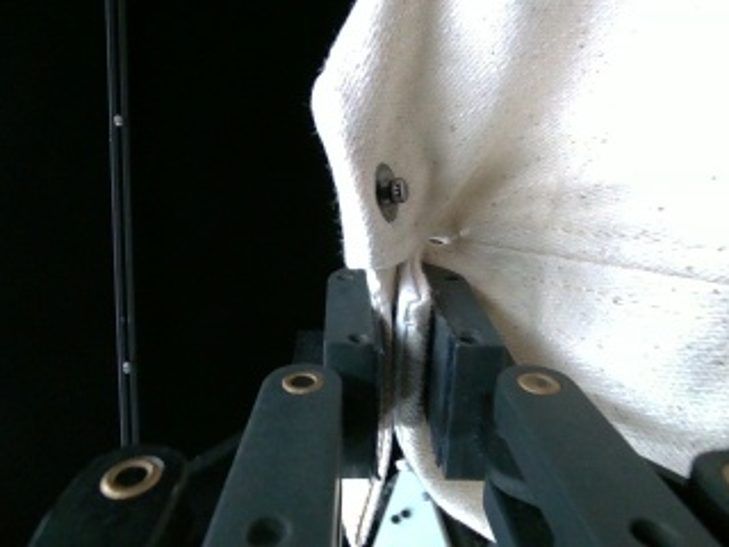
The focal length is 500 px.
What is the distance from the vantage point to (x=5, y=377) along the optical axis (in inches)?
38.79

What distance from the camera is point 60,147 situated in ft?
3.20

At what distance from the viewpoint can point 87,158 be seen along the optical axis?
99.7 centimetres

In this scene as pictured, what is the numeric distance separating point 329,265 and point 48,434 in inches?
28.48

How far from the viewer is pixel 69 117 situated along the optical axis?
976 mm

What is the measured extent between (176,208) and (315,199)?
327 millimetres

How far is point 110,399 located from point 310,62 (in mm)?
903

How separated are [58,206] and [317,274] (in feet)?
1.92

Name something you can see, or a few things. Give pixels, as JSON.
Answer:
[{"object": "little metal eyelet", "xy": [388, 188]}]

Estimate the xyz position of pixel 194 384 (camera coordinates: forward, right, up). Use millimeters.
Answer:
(1145, -397, -258)

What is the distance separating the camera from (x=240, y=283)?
1162 millimetres

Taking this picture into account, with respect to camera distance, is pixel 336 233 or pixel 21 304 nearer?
pixel 21 304

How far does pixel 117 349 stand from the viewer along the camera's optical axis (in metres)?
1.06

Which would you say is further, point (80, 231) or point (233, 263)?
point (233, 263)

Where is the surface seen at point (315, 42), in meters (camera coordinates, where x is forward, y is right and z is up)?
(1.181, -0.118, 0.555)

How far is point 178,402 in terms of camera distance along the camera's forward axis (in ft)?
3.72

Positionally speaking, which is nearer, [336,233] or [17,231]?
[17,231]

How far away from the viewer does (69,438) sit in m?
1.05
